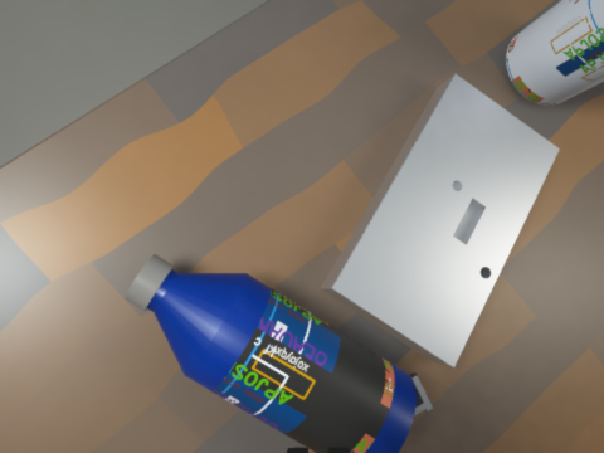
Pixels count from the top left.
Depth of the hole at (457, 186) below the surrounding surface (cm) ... 0.3
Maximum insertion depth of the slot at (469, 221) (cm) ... 0.7
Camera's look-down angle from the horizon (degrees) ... 74
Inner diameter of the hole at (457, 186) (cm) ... 0.7
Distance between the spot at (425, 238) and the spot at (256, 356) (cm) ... 14.5
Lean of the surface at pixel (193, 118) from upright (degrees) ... 90
